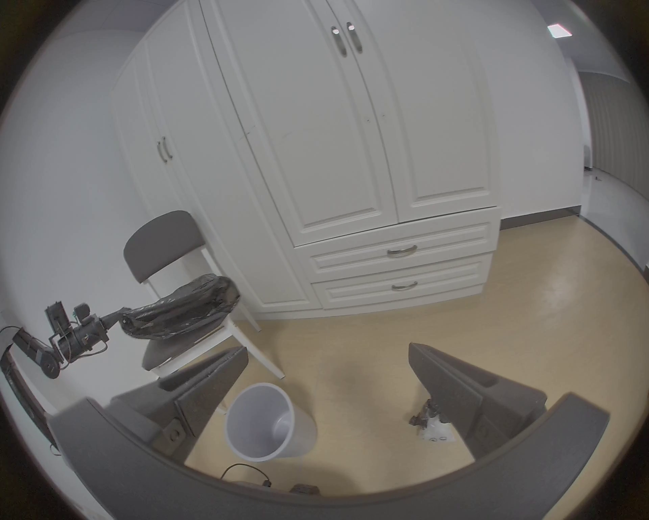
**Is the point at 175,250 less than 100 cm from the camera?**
yes

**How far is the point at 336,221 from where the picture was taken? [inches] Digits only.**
23.7

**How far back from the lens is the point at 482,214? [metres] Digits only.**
0.468

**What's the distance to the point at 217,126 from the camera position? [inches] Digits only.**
17.9

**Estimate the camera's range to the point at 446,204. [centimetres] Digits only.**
49.6

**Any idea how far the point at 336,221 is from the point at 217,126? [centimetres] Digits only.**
54.7

